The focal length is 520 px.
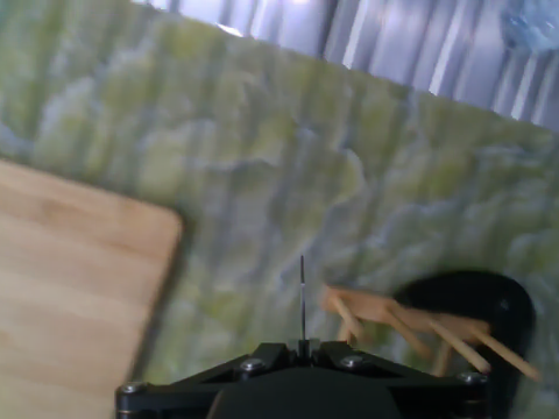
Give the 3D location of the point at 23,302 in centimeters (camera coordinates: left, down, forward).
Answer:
(19.2, 7.0, 41.3)

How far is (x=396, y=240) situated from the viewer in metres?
0.45

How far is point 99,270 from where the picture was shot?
415mm

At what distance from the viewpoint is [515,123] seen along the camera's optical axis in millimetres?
448

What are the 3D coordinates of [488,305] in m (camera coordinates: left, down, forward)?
(-0.183, 0.084, 0.451)

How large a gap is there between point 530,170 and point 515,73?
0.280 feet

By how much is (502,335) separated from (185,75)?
0.35 metres

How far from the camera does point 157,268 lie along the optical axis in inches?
16.51

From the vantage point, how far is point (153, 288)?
0.42m

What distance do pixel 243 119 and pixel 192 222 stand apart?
9.4 cm

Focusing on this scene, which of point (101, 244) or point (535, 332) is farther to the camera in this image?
point (535, 332)

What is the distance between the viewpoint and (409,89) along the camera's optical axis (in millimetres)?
436

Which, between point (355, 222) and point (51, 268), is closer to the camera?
point (51, 268)

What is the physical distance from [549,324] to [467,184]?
0.16m

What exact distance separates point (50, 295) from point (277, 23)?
274mm

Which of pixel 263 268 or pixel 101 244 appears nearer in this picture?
pixel 101 244

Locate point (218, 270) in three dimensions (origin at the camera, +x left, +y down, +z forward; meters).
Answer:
(0.050, 0.051, 0.441)

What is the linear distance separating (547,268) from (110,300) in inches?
14.92

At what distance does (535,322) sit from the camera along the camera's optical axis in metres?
0.47

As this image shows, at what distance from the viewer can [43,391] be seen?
424mm

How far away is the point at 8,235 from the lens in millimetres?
406
